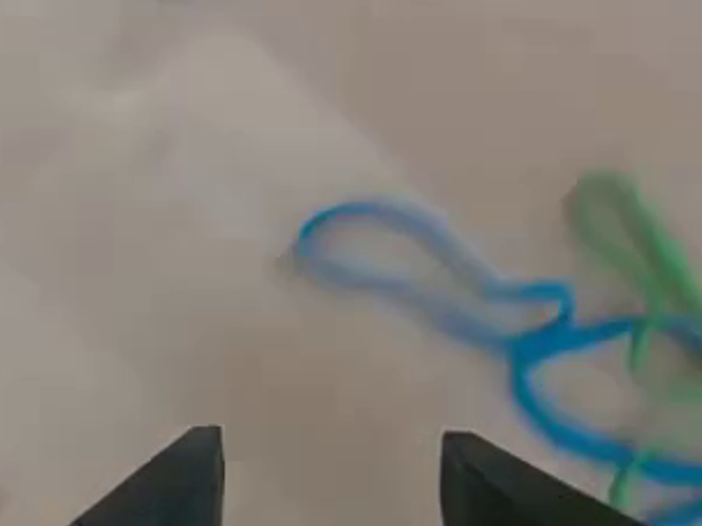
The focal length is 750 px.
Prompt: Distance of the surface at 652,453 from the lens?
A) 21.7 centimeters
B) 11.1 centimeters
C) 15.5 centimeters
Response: A) 21.7 centimeters

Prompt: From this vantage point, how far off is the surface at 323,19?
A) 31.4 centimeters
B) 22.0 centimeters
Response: B) 22.0 centimeters

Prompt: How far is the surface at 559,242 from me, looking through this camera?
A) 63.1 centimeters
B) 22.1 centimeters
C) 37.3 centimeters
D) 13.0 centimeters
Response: B) 22.1 centimeters

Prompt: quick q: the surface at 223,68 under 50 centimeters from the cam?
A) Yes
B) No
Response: A) Yes

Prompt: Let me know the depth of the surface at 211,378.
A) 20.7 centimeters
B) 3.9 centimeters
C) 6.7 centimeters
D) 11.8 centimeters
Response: A) 20.7 centimeters

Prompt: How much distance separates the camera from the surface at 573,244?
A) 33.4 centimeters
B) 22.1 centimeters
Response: B) 22.1 centimeters

